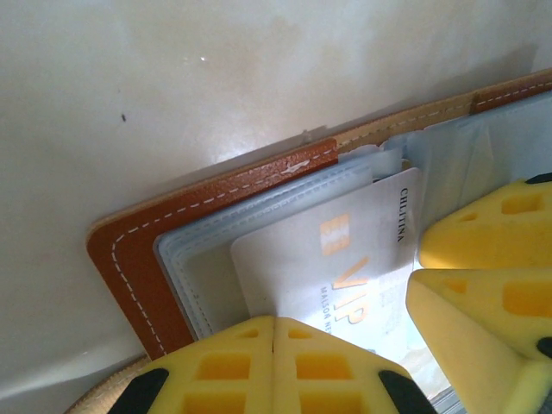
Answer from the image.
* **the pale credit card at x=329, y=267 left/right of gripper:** Right.
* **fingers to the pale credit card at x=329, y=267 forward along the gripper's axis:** 0.6 cm.
